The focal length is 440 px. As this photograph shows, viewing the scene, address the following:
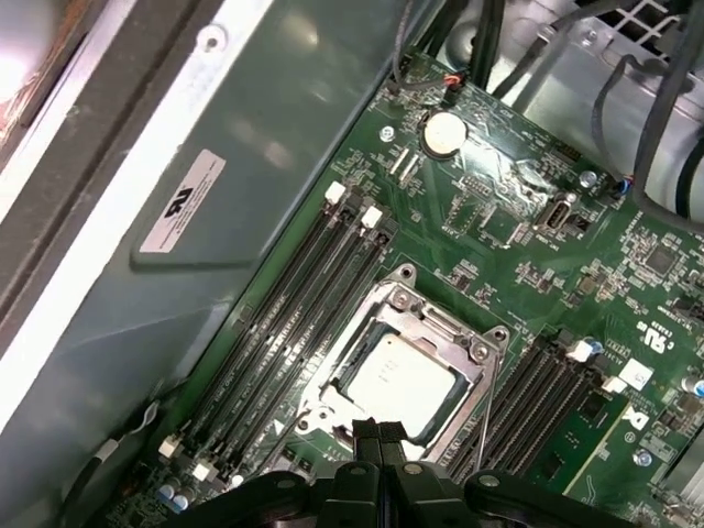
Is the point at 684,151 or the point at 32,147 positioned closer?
the point at 684,151

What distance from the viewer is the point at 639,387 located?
21.3cm

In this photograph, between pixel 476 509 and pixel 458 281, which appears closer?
pixel 476 509

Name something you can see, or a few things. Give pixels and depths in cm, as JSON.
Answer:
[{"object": "cpu cover", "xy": [432, 318], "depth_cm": 21.2}]

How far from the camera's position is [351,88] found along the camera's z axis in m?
0.185

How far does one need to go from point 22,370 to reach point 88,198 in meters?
0.032

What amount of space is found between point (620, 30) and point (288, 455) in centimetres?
27.1

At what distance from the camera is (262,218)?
0.183 m

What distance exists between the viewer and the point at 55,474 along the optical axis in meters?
0.154

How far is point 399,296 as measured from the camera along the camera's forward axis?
21.1 centimetres

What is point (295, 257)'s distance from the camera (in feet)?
0.711

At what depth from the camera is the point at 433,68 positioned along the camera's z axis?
0.215 metres

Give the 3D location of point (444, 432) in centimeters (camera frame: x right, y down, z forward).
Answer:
(4.7, 8.2, 21.8)

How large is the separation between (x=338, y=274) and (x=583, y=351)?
119 mm

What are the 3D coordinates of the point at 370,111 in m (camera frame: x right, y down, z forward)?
(0.009, -0.079, 0.217)

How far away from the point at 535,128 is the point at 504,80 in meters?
0.033

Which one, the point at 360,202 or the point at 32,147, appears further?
the point at 32,147

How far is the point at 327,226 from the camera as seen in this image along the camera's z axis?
8.52 inches
